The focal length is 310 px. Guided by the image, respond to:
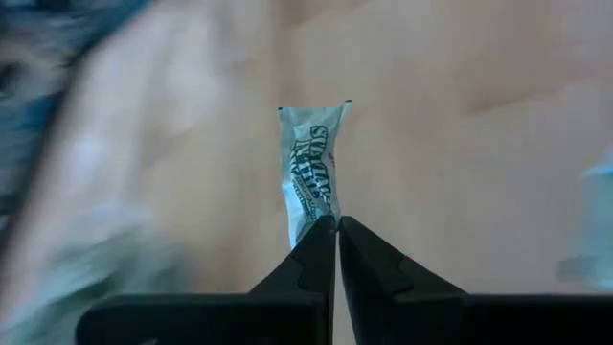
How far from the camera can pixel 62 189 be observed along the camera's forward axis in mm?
343

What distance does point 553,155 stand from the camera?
0.392 ft

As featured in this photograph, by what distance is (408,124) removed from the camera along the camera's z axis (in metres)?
0.158

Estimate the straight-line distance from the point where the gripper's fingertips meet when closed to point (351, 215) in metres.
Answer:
0.045

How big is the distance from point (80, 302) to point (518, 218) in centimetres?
21.2

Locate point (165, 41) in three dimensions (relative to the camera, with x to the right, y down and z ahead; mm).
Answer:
(-173, -161, 370)

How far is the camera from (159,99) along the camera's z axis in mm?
314

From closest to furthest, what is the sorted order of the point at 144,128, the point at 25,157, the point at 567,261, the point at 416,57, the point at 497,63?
the point at 567,261
the point at 497,63
the point at 416,57
the point at 144,128
the point at 25,157

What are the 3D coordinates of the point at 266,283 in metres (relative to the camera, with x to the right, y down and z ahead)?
(-0.009, 0.022, 0.063)

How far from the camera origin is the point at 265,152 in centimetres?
20.2

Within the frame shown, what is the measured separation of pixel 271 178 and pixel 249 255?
0.154 feet

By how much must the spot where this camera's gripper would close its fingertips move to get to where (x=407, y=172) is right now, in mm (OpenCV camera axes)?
(37, -20, 38)

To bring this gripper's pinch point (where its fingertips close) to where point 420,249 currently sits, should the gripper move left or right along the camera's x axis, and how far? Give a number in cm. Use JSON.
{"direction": "right", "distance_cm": 3.7}

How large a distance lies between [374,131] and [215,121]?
13.6 cm

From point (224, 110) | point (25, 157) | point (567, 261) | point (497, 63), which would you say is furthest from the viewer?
point (25, 157)

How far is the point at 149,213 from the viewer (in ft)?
0.787

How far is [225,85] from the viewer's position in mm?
261

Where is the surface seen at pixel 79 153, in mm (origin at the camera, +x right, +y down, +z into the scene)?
(-271, -25, 361)

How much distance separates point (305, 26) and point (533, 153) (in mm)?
183

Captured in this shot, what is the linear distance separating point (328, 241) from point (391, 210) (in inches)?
2.70

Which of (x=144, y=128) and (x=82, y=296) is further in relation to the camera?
(x=144, y=128)

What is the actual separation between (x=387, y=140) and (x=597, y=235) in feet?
0.291

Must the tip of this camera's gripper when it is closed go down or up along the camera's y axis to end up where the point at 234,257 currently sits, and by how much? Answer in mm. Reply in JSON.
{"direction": "down", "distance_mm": 28}

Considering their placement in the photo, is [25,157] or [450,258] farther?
[25,157]

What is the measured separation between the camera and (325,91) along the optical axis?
19.8 centimetres

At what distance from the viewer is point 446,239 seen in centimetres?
12.7

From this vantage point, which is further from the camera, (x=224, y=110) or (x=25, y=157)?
(x=25, y=157)
